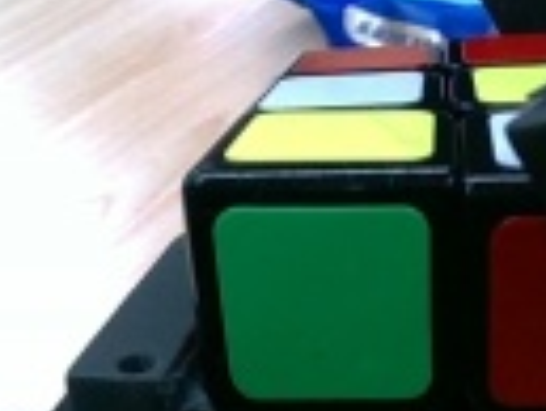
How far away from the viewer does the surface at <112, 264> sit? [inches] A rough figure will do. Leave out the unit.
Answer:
11
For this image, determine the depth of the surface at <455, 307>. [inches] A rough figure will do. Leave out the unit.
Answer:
3
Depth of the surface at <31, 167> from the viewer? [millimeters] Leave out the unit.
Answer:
334
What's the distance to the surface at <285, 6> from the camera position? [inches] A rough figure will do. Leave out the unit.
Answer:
15
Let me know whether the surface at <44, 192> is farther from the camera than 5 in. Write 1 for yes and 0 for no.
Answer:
1
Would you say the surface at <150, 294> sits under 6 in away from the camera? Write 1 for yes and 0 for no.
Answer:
1
